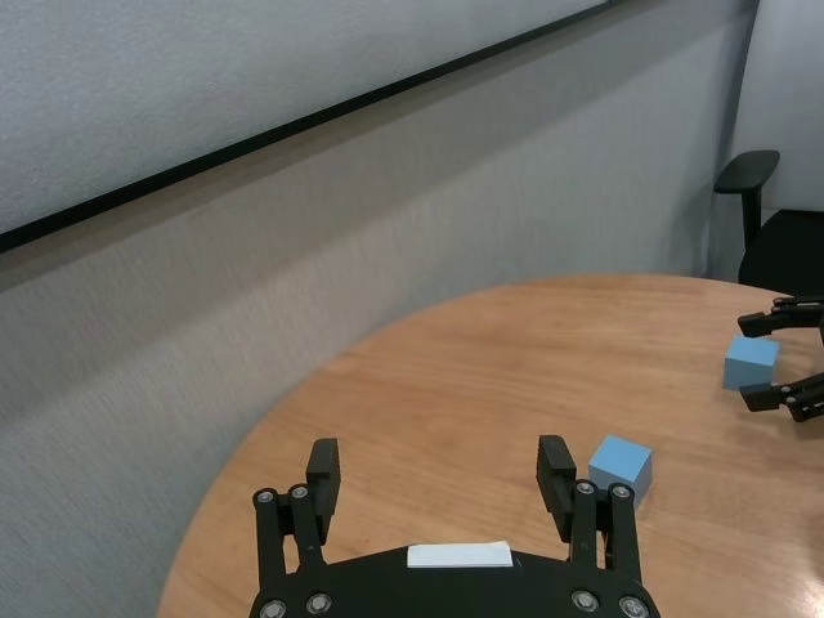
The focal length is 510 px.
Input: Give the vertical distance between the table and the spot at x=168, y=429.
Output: About 40 mm
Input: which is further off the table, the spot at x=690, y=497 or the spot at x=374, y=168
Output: The spot at x=374, y=168
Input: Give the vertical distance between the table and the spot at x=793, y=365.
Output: About 0 mm
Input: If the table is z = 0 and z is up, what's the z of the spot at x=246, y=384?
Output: About 34 mm
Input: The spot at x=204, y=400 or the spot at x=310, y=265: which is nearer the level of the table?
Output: The spot at x=204, y=400
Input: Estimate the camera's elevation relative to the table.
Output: About 303 mm
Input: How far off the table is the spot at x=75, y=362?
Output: About 140 mm
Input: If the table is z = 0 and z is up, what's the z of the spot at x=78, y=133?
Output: About 291 mm
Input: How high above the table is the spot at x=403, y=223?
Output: About 96 mm
